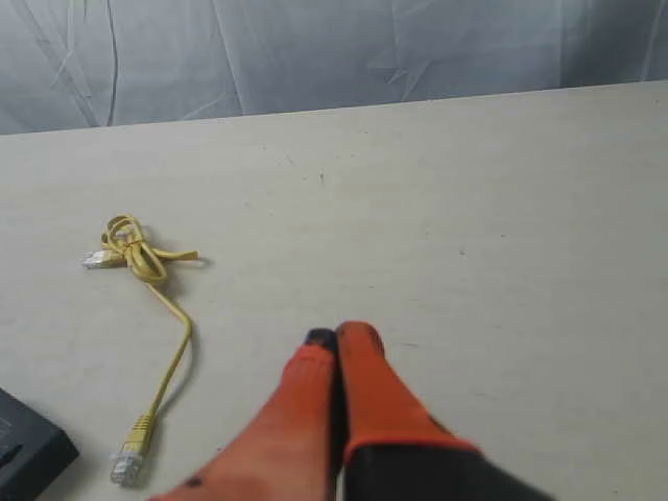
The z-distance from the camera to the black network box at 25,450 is 27.5 cm.
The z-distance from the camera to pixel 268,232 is 45.3 cm.
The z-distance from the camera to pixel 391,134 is 58.0 cm.
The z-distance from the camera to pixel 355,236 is 43.5 cm.
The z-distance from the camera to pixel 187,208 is 50.2 cm.
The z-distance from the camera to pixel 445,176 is 49.5 cm.
